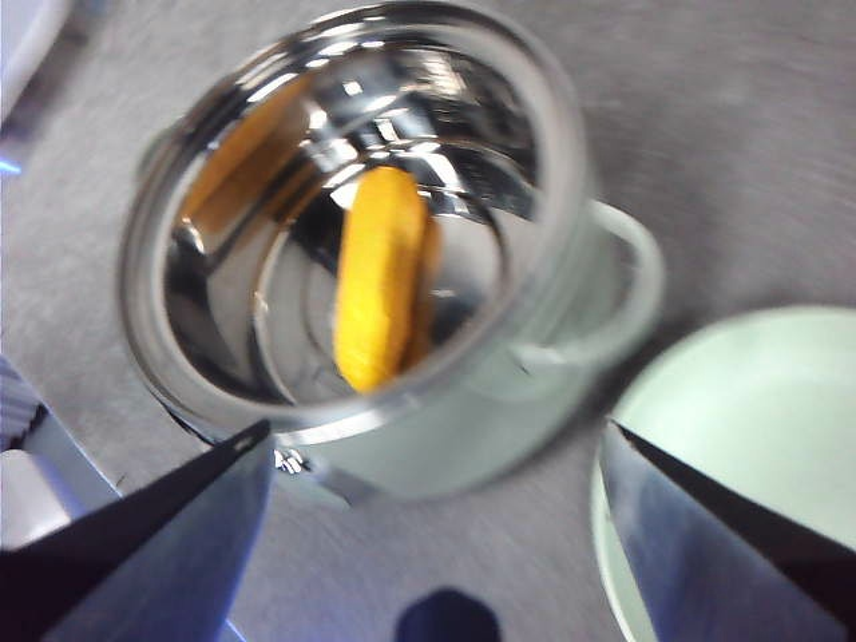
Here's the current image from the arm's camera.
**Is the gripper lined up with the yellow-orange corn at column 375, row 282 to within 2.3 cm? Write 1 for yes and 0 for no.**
0

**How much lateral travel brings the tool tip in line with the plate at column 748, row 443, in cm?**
15 cm right

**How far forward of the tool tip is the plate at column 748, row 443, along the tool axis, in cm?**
~14 cm

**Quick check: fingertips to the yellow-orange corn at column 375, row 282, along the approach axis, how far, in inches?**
~7 in

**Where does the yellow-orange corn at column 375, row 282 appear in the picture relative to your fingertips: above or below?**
above

